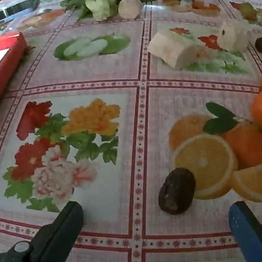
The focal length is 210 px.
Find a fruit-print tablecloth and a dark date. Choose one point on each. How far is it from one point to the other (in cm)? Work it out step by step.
Fruit-print tablecloth: at (138, 102), depth ≈ 16.0 cm
Dark date: at (177, 191), depth ≈ 11.1 cm
Offset in the image plane ≈ 6.3 cm
Depth offset = 16.0 - 11.1 = 4.9 cm
Straight-line distance = √(offset in the image plane² + depth offset²) = √(6.3² + 4.9²) = 8.0 cm
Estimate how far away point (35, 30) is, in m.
0.24
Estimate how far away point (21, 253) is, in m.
0.06
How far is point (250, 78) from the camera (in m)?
0.18
